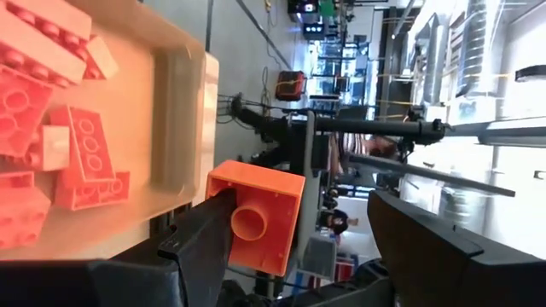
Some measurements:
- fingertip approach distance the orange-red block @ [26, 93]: 7.1 cm
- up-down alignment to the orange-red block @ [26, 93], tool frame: 3.5 cm up
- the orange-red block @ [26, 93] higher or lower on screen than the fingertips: higher
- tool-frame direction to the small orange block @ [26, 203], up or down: down
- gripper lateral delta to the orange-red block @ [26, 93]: 16.1 cm left
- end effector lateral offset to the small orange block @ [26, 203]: 16.3 cm left
